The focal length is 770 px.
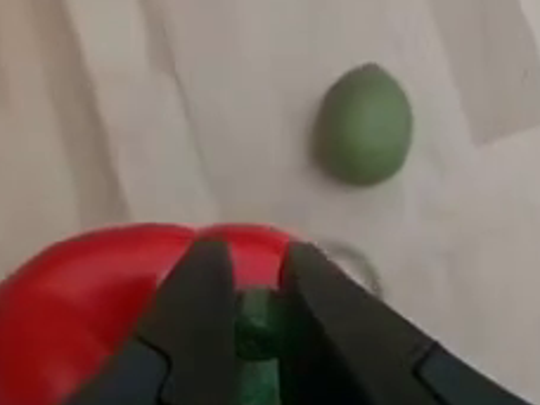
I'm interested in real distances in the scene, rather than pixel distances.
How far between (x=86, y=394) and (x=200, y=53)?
1.189 feet

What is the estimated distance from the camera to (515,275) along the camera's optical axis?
41.6cm

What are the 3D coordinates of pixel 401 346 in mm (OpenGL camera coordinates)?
(12, -14, -76)

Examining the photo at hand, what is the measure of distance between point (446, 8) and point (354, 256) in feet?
0.469

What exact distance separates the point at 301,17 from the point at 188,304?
0.350 m

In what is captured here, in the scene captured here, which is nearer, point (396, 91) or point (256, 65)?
point (396, 91)

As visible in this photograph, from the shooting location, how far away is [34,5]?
41.1 cm

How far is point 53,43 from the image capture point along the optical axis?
411 millimetres

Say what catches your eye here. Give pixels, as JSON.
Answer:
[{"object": "red pepper", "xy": [58, 349]}]

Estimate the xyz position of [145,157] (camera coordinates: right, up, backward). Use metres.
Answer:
(-0.068, 0.025, -0.412)

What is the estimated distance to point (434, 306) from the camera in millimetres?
415

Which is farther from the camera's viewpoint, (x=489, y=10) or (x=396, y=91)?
(x=489, y=10)

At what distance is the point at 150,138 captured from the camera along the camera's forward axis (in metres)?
0.412

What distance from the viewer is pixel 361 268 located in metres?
0.414

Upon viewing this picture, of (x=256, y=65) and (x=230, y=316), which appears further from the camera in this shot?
(x=256, y=65)

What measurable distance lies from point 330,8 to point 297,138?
74 millimetres

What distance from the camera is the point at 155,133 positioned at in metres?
0.412

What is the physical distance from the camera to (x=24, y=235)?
0.410 metres
